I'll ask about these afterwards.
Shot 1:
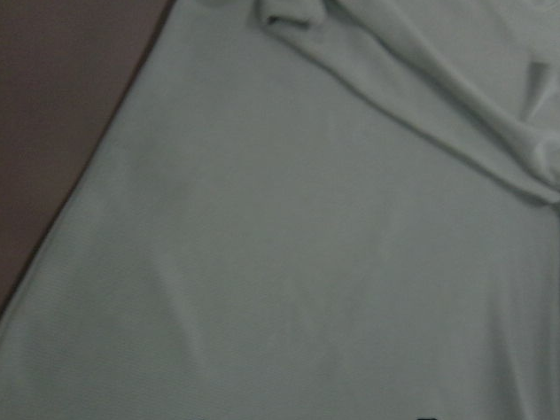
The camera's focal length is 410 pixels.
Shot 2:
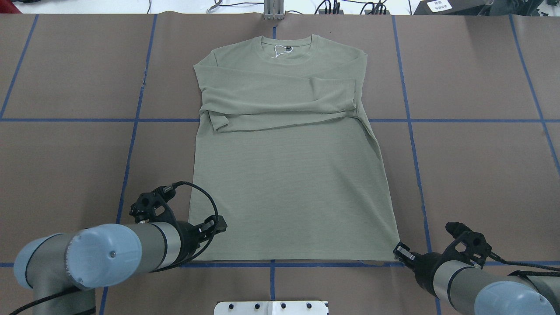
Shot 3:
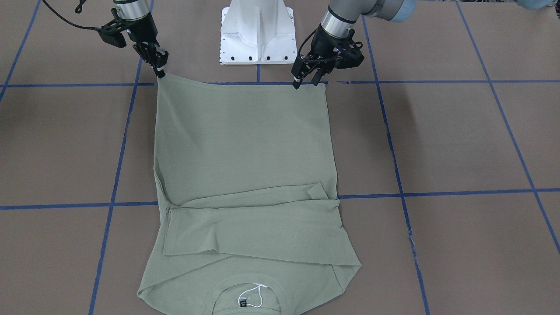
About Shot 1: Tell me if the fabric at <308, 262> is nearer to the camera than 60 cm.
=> Yes.
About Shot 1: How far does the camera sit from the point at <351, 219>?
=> Its depth is about 35.5 cm.
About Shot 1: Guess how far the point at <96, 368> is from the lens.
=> Approximately 25.2 cm.
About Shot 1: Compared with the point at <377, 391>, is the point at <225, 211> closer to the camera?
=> Yes.
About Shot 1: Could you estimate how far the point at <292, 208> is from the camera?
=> About 32.6 cm.
